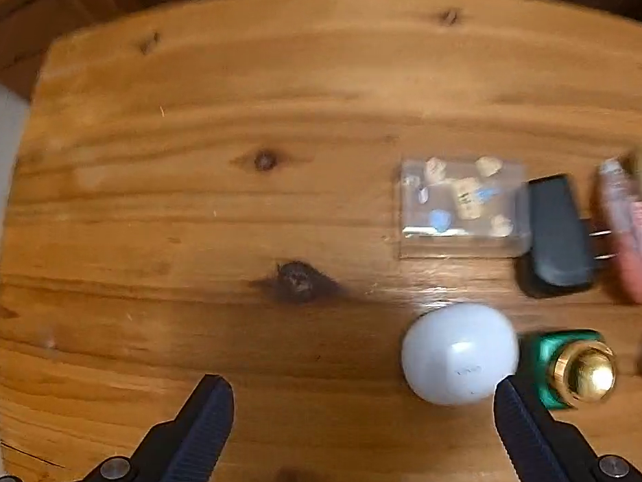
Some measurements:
Question: gripper aperture needed for the white egg-shaped case located at <459, 353>?
Answer: ~5 cm

Question: Could you check which is nearer to the camera, the gold round lid located at <590, 375> or the black charger located at <557, 238>?
Answer: The gold round lid

Question: In this image, which is closer: the pink bottle located at <637, 235> or the wooden table located at <221, 196>?
Answer: The pink bottle

